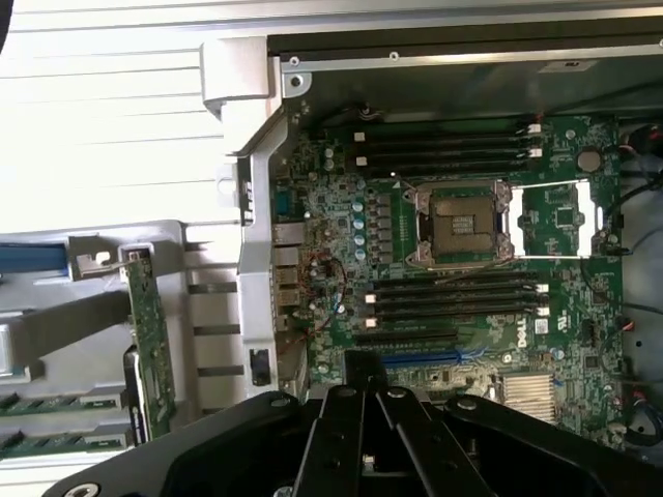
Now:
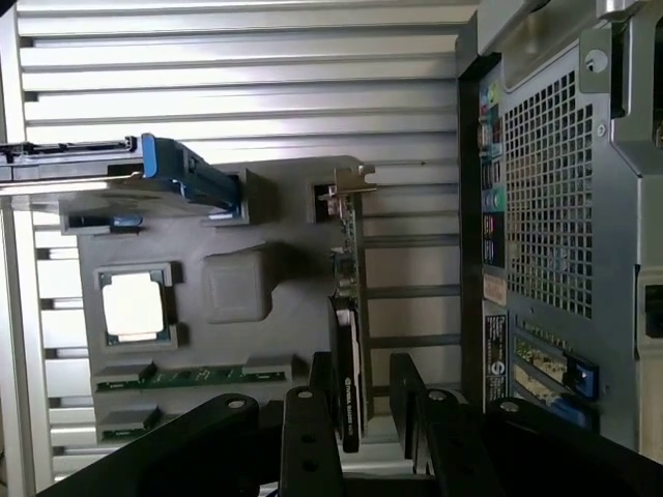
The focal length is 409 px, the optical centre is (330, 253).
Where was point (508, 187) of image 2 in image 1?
hidden
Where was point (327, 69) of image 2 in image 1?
[154, 147]
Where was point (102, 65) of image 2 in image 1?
out of view
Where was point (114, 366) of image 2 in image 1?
out of view
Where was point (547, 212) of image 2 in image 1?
hidden
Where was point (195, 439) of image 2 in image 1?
on the gripper
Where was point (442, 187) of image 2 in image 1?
hidden
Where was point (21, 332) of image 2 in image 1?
out of view
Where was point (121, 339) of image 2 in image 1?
out of view
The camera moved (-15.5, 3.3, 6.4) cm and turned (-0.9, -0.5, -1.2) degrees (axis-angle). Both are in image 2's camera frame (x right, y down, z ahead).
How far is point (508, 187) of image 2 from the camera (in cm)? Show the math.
Same point in image 1: hidden, so can't triangulate
Estimated depth ≈ 25.3 cm
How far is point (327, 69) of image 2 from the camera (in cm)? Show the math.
Same point in image 1: (154, 147)
Lens distortion: small
With the camera's turn undone = (154, 147) rotated by (0.9, 0.5, 1.2) degrees = (160, 137)
Shift in x = 160 - 327 = -167 px
Pixels from centre = 160 - 330 = -170 px
Depth = (focal length × move right - pixels from centre × move ahead) / shift = (409 × (-15.5) - (-170) × 6.4) / (-167) = (-6339.5 - (-1088)) / (-167) = -5251.5 / (-167) = 31.4 cm
